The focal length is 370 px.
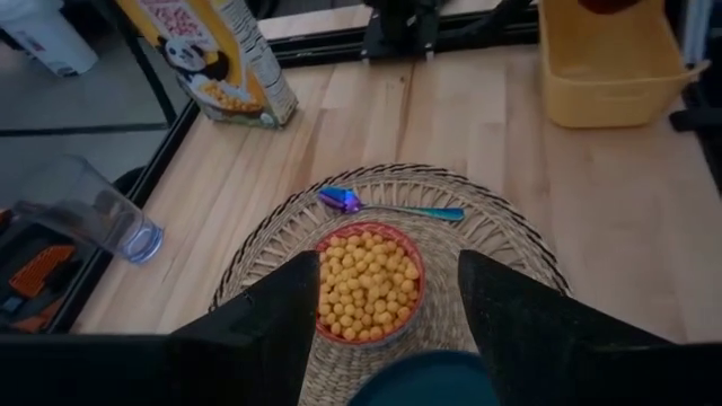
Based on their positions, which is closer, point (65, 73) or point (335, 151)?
point (335, 151)

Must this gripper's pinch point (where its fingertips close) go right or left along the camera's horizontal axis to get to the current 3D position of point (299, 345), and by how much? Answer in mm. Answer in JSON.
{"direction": "left", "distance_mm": 25}

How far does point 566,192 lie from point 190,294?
45.8cm

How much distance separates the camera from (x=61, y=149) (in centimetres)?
234.7

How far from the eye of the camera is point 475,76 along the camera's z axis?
1.781 ft

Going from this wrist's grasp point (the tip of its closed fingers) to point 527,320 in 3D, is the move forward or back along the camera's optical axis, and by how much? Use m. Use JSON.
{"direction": "back", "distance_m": 0.038}

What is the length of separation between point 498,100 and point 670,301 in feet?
1.007

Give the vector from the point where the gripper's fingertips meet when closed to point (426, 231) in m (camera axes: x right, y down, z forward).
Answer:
(0.061, 0.010, 0.301)

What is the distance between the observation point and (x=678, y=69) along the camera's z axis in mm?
394

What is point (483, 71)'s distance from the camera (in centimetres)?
54.4

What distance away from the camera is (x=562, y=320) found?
0.211 feet

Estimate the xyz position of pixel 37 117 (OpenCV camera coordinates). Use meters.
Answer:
(-2.416, -0.656, 2.682)

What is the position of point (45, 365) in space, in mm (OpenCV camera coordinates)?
(-30, 15, 34)

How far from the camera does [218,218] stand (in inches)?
20.06

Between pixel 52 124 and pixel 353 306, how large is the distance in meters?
3.197

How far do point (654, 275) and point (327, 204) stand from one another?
0.342 metres

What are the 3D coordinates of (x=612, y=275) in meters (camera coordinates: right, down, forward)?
(0.233, 0.065, 0.339)

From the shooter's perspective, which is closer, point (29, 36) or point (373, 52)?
point (373, 52)

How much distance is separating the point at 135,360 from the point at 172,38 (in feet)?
1.911

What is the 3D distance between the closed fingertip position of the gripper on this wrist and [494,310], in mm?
33

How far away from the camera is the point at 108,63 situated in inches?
113.69

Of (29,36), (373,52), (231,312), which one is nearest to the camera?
(231,312)

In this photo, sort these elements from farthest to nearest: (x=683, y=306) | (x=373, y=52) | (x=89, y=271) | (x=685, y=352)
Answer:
(x=373, y=52), (x=89, y=271), (x=683, y=306), (x=685, y=352)

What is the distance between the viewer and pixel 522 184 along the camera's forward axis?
16.47 inches

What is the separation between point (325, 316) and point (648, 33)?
1.719 feet

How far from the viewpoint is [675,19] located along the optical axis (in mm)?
444

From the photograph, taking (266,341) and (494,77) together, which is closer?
(266,341)
